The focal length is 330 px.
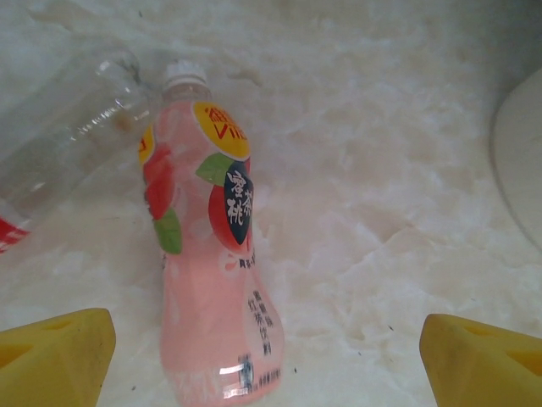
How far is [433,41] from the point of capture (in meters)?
0.332

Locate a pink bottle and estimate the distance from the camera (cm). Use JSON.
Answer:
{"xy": [212, 281], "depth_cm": 16.9}

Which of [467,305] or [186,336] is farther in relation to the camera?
[467,305]

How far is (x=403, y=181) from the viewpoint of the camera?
28.0cm

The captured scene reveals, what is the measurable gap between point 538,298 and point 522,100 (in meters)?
0.169

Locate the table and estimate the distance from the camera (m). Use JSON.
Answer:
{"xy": [381, 213], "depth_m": 0.268}

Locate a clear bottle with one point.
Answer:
(69, 144)

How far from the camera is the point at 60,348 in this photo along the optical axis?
0.071m

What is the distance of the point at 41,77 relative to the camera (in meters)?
0.245

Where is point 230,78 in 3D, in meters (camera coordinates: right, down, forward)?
(-0.029, -0.106, 0.276)

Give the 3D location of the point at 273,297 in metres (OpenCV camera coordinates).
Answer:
(0.006, 0.064, 0.234)

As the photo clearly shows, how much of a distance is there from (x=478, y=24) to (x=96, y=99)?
0.384 m

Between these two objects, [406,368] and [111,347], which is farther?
[406,368]

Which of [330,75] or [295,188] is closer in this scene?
[295,188]

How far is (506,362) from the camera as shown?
6.5 cm

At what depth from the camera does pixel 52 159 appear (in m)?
0.202

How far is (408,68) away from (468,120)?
7.5cm

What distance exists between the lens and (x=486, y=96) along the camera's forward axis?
32.5 cm

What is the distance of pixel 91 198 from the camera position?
0.228 meters

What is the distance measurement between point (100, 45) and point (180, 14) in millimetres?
72
